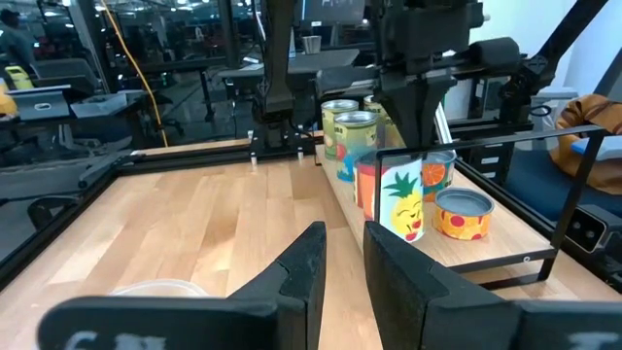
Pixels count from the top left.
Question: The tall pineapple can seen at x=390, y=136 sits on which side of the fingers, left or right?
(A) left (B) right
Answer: B

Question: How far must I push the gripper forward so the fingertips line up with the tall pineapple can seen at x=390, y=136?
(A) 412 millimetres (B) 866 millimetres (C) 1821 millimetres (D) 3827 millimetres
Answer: A

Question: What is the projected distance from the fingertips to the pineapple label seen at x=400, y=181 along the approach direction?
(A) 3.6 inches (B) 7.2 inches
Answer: B

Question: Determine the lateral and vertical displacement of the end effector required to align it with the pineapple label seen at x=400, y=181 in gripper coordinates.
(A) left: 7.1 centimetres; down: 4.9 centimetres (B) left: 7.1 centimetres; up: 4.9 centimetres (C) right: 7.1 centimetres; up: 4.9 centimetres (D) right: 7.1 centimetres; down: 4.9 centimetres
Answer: D

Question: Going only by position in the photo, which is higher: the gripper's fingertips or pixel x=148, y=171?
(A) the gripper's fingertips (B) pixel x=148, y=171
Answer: B

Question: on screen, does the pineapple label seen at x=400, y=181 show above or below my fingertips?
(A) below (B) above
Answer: B

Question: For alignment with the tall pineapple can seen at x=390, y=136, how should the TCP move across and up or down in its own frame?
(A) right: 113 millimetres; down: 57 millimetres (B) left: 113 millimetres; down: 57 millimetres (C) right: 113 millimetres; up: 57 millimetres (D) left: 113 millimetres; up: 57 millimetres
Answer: A

